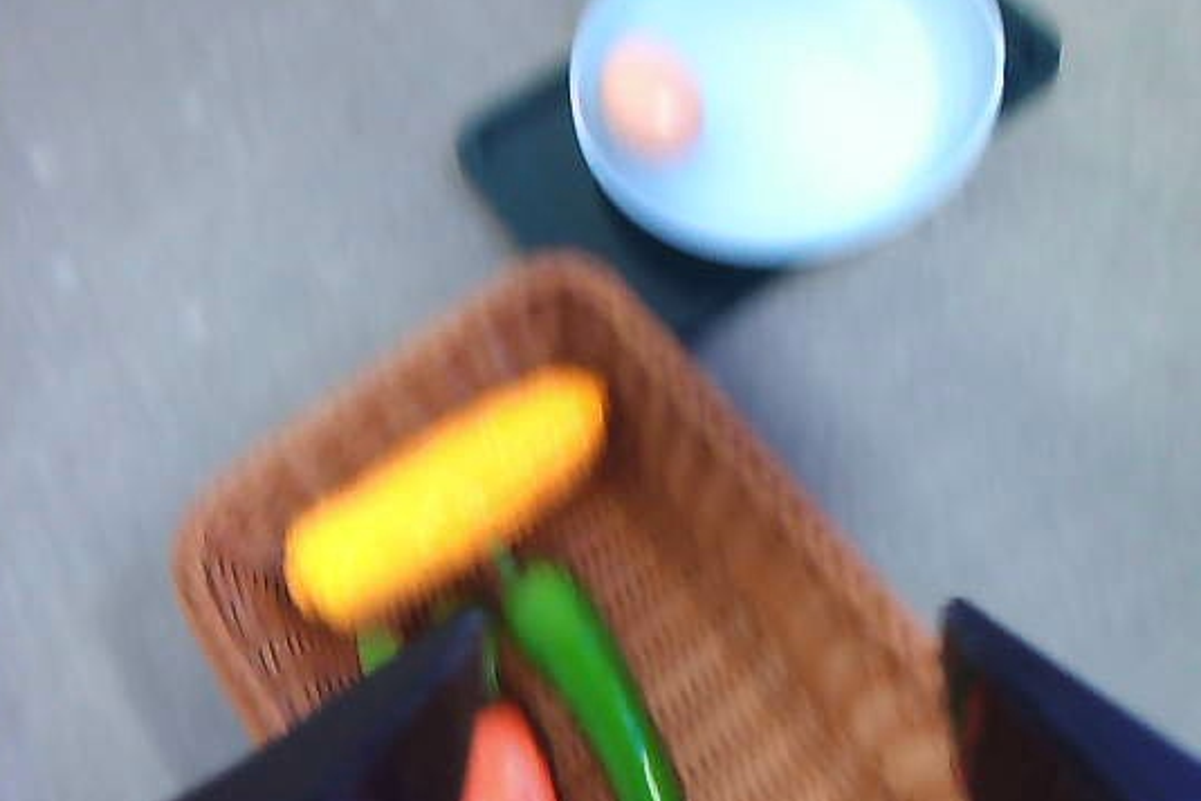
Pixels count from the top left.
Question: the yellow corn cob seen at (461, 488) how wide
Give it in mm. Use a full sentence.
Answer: The true width of the yellow corn cob seen at (461, 488) is 51 millimeters.

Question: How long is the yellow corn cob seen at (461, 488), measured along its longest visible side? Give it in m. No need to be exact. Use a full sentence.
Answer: The longest visible dimension of the yellow corn cob seen at (461, 488) is 0.14 meters.

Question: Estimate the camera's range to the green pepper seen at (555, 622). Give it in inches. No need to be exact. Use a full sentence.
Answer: The green pepper seen at (555, 622) has a depth from the camera of 15 inches.

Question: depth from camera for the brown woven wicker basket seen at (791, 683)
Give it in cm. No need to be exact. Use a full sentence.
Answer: Seen from the camera, the brown woven wicker basket seen at (791, 683) lies at a depth of 39 centimeters.

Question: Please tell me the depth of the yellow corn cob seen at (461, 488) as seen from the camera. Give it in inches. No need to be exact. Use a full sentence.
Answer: From where the picture was taken, the yellow corn cob seen at (461, 488) is about 15 inches away.

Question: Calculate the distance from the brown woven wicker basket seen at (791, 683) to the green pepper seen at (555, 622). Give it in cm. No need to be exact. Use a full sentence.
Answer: The brown woven wicker basket seen at (791, 683) and the green pepper seen at (555, 622) are 9 centimeters apart.

